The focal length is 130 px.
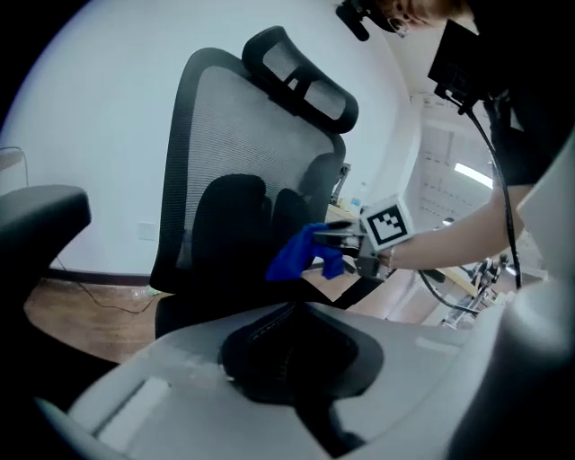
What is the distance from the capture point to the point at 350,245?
0.781 ft

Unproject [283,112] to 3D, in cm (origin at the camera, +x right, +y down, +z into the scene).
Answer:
(-1.9, -28.8, 26.9)

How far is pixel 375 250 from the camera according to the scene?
19.8 centimetres

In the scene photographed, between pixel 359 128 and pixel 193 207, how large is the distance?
4.742 ft

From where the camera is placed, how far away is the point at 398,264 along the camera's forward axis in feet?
0.661

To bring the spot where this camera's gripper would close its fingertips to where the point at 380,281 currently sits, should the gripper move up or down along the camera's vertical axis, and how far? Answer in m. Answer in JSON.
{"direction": "down", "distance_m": 0.054}

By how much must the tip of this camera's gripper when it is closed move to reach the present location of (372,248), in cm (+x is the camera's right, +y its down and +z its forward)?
(12.9, -2.3, 9.8)

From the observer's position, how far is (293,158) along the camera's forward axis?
1.066ft

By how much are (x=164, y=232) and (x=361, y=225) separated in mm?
361

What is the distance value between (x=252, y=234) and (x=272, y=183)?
0.127 meters

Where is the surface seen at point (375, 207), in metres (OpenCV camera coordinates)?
(0.127, -0.034, 0.185)

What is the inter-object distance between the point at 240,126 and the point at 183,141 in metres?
0.114

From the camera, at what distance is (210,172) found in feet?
0.705

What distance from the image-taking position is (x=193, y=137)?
7.07 inches

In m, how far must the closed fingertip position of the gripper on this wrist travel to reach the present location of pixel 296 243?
0.195

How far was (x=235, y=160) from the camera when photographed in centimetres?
23.9

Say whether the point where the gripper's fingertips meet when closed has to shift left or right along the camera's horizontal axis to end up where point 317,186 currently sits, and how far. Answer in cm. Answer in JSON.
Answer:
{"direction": "right", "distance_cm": 7.4}

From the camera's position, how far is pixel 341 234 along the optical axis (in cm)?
24.6

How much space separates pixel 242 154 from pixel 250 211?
0.392ft

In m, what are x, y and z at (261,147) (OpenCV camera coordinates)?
(-0.064, -0.182, 0.267)

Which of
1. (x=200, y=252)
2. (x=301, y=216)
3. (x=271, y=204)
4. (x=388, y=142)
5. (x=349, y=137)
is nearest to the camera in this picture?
(x=200, y=252)

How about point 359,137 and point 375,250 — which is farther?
point 359,137

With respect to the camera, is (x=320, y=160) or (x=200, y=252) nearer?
(x=200, y=252)

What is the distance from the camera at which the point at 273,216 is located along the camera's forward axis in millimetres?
330

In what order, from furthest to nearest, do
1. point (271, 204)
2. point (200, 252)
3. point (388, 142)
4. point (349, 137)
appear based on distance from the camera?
point (388, 142) > point (349, 137) > point (271, 204) > point (200, 252)

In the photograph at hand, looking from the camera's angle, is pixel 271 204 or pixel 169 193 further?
pixel 271 204

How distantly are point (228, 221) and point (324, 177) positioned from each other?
322 mm
